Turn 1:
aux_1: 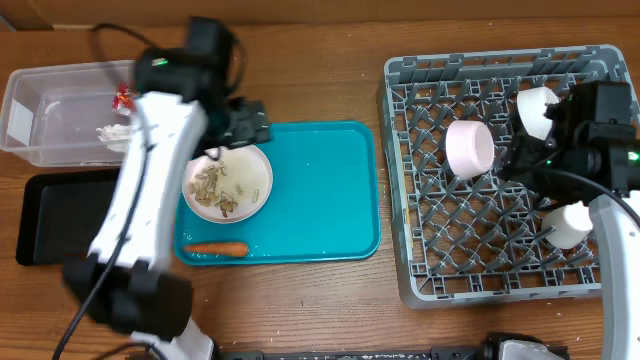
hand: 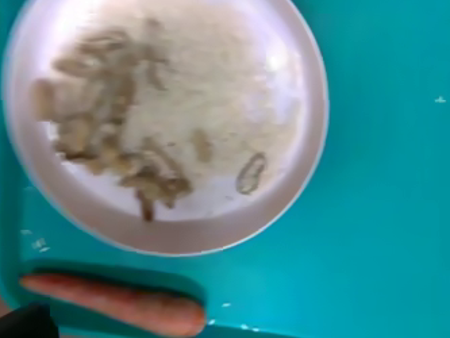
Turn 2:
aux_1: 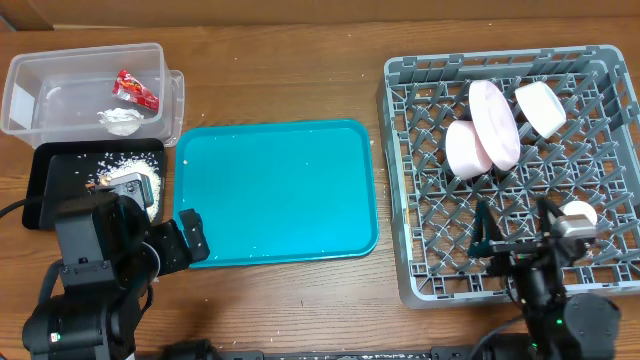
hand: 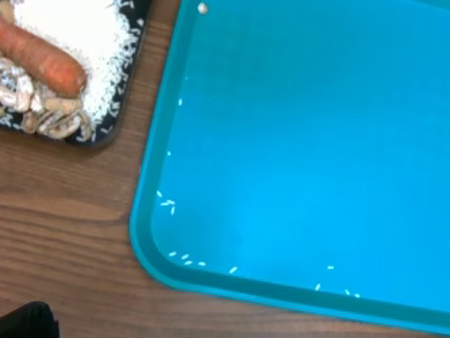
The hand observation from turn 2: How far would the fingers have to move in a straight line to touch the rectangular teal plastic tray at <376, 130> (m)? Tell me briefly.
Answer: That's about 0.308 metres.
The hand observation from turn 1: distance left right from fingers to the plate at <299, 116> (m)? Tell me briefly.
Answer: 0.019 metres to the right.
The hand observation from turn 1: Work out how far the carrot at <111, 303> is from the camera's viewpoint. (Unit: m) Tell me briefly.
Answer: About 0.295 metres.
